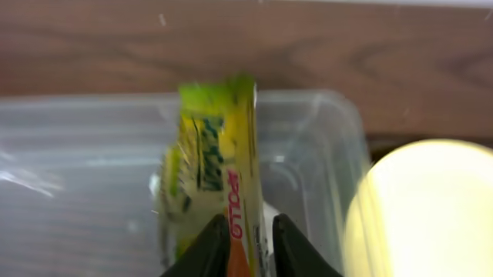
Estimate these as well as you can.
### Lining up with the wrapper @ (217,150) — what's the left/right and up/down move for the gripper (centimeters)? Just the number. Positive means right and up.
-1.3, +2.0

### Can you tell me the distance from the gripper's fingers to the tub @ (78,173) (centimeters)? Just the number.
20.9

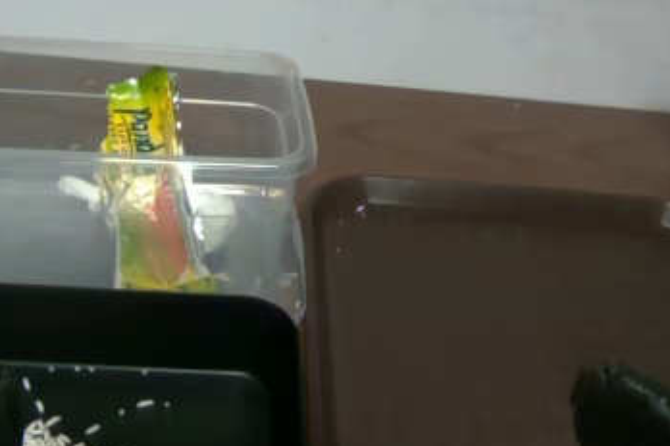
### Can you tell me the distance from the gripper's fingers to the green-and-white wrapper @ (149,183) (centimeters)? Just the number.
21.1

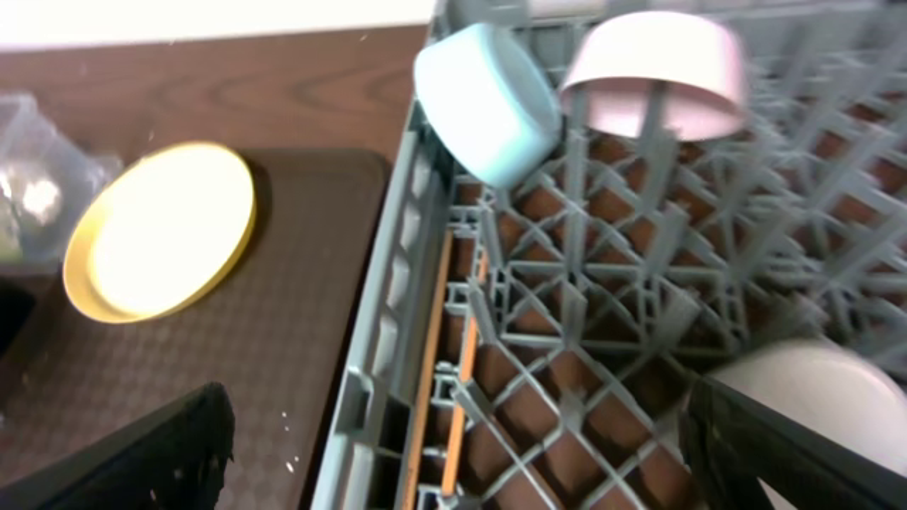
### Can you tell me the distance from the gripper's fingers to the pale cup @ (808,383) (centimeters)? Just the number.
16.9

